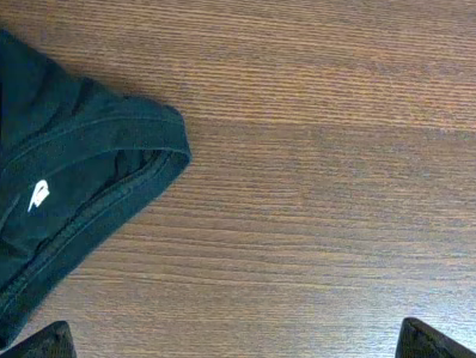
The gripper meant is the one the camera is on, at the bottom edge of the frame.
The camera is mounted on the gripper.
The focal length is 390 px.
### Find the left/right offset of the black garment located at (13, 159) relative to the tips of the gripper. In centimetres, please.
12.0cm to the left

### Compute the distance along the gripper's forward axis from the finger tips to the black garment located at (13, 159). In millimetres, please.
124mm

